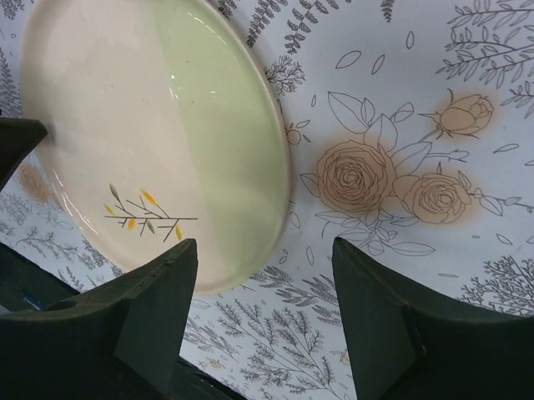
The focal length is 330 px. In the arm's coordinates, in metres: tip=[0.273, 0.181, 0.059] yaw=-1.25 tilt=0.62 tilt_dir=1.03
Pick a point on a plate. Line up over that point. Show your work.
Plate: pixel (163, 152)
Where the gripper would land: (300, 206)
Error right in the picture ≈ -0.095 m
Error up in the picture ≈ 0.021 m
Picture right, in the arm's axes = (cos(yaw), sin(yaw)) = (cos(-1.25), sin(-1.25)) = (0.315, -0.949)
Picture up, in the arm's axes = (-sin(yaw), cos(yaw)) = (0.949, 0.315)
Move = error right * picture right + error up * picture up = -0.095 * (0.315, -0.949) + 0.021 * (0.949, 0.315) = (-0.010, 0.097) m
Goal = tip + move = (0.273, 0.181) + (-0.010, 0.097) = (0.263, 0.278) m
Distance to move = sqrt((-0.010)^2 + 0.097^2) = 0.098 m
Lined up before moving (within 0.02 m)? 0.098 >= 0.02, so no
